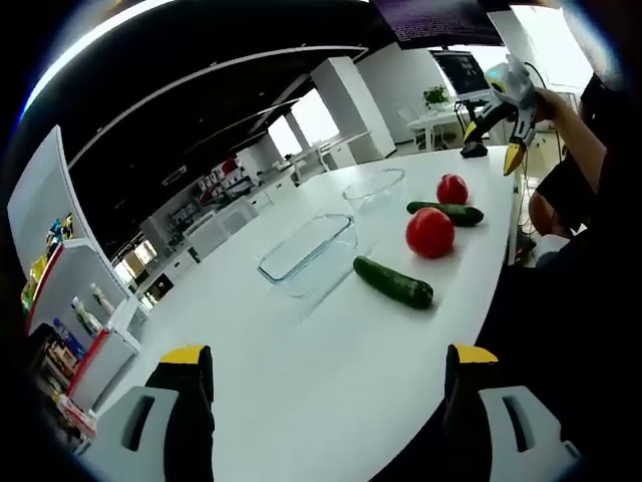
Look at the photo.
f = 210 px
(1) With the gripper opened to 10 mm, will the cucumber at 411,291 fit between the fingers?
(a) Yes
(b) No
Solution: b
(2) how far between the container at 379,196 and the tomato at 431,230
(a) 102 mm
(b) 147 mm
(c) 210 mm
(d) 71 mm
Solution: c
(3) Which one is farther, camera-wise: the tomato at 431,230 or the container at 379,196?
(a) the tomato
(b) the container
Solution: b
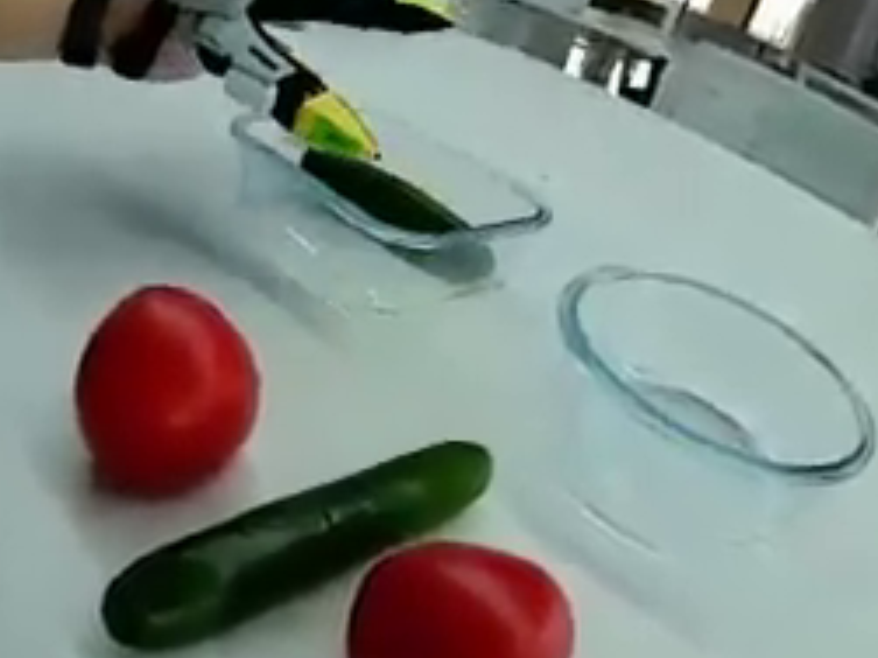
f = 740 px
(4) how far between the red tomato at 459,631 and the cucumber at 281,547
(a) 69 mm
(b) 132 mm
Solution: a
(5) Which one is farther, camera-wise: the cucumber at 281,547 or the red tomato at 459,631?
(a) the cucumber
(b) the red tomato
Solution: a
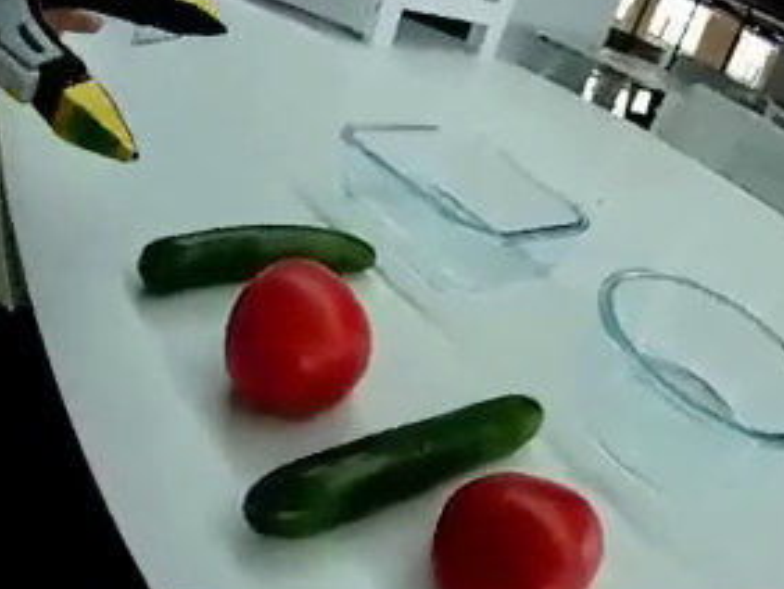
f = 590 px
(6) how far between the cucumber at 335,487 and the tomato at 518,540
(a) 75 mm
(b) 48 mm
Solution: a
